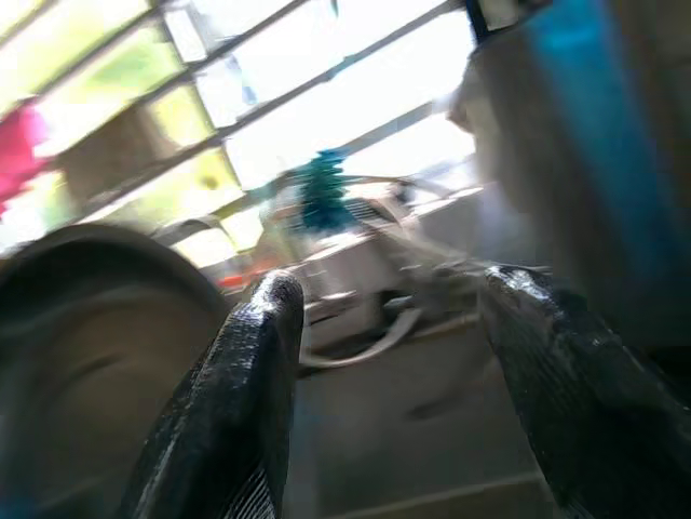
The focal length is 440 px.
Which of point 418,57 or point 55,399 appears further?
point 418,57

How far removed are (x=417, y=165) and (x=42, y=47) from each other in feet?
2.196

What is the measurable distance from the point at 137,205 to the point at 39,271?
1.889 feet

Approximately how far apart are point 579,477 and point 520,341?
0.023 meters

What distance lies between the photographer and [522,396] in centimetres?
8.2

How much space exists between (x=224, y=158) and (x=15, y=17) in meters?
0.467

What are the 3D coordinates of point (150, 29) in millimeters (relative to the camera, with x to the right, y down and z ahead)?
(-303, -341, 652)

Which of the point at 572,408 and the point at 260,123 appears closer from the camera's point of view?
the point at 572,408

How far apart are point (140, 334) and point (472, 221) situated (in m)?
0.433

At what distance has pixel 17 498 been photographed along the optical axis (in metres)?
0.189

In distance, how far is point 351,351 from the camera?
0.566 m

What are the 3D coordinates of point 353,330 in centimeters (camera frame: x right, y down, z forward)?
(1.0, 11.3, 61.5)

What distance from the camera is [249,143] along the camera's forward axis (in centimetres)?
64.8

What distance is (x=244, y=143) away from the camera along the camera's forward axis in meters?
0.648

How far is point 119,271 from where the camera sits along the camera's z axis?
0.681 ft

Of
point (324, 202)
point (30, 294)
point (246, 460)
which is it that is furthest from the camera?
point (324, 202)

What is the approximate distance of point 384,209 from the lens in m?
0.593

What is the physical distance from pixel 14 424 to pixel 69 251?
0.087 meters

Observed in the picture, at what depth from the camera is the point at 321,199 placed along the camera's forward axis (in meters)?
0.409

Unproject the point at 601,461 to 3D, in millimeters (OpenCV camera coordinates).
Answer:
(36, 30, 60)

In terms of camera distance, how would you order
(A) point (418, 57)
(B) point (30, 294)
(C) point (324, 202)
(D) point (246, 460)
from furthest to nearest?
1. (A) point (418, 57)
2. (C) point (324, 202)
3. (B) point (30, 294)
4. (D) point (246, 460)

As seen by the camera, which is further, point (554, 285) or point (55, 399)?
point (55, 399)

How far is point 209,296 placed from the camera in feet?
0.674
